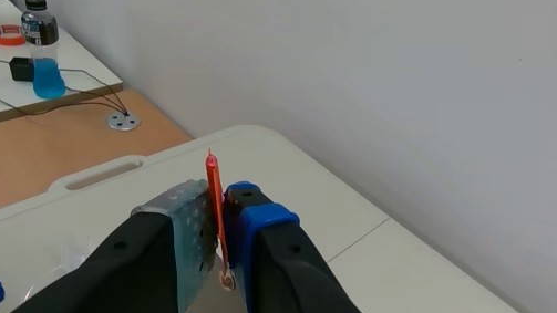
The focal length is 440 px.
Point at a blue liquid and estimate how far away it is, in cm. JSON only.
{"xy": [48, 85], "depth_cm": 101.0}
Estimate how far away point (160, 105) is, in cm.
106.5
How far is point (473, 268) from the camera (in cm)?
61.7
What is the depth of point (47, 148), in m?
0.90
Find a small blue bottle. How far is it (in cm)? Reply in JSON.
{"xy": [40, 28], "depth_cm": 90.4}
